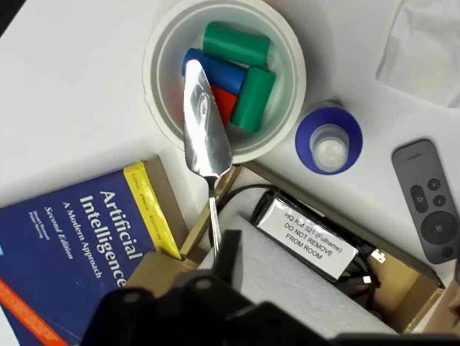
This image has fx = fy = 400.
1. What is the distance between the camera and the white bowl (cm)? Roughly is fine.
39 cm, roughly.
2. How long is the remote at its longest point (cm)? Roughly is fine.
Probably 14 cm.
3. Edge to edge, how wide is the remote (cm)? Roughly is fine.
Best guess: 5 cm.
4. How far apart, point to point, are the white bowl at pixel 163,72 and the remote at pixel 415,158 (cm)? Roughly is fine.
Around 27 cm.
